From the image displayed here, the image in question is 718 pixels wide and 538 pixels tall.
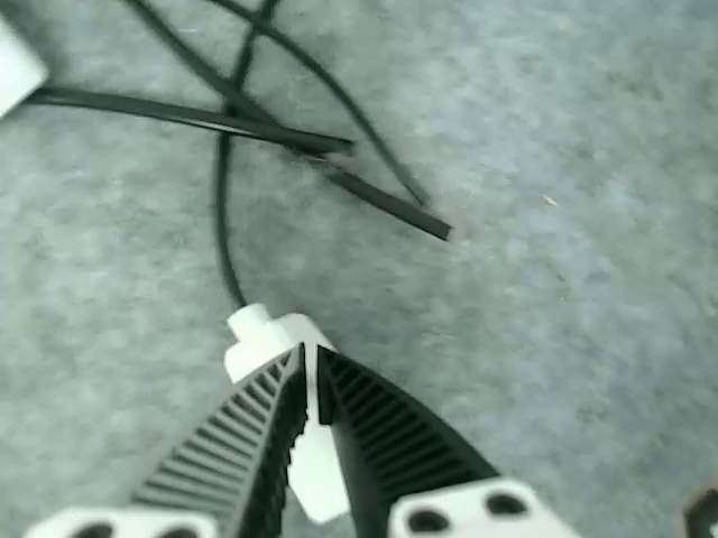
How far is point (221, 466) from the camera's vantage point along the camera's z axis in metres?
0.09

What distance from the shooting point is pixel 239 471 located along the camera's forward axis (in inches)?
3.34

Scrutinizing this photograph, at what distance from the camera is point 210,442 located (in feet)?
0.30

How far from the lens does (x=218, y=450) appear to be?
89 mm

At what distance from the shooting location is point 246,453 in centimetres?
8.9

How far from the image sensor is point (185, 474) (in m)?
0.08
